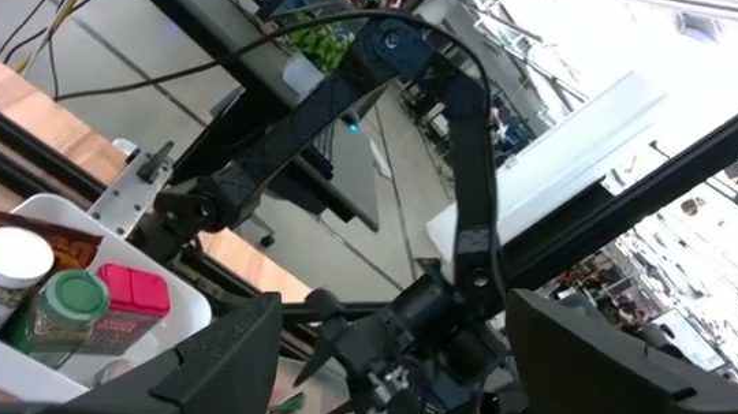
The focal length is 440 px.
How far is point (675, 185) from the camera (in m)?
0.499
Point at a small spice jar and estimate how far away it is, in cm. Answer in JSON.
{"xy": [11, 261], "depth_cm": 30.5}
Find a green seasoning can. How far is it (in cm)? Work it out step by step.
Position in the image: (49, 334)
Opposite edges: (30, 356), (95, 275)
Size in the image = √((95 − 30)² + (356 − 275)²) = 104 px
Physical size ≈ 7.8 cm
Distance = focal length × physical size ÷ size in the image = 440 × 7.8 ÷ 104 = 33.0 cm
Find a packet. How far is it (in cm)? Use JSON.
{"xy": [74, 245], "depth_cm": 35.5}
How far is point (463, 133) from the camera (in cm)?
42.3
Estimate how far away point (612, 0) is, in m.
4.008
